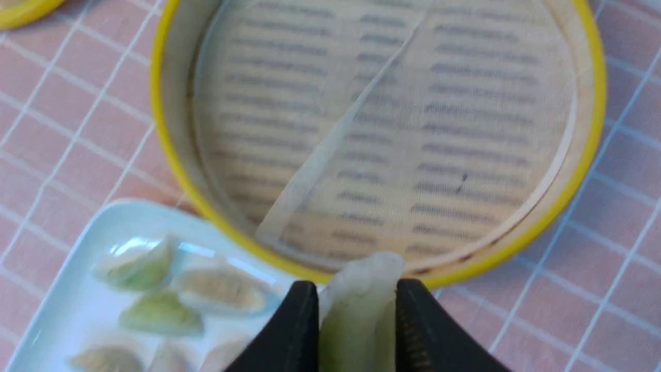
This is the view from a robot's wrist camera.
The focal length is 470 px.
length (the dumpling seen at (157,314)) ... 4.6 centimetres
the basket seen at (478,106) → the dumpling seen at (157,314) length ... 24.0 centimetres
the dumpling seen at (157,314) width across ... 2.7 centimetres
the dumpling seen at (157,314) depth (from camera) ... 30.2 centimetres
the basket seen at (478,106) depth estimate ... 28.2 centimetres
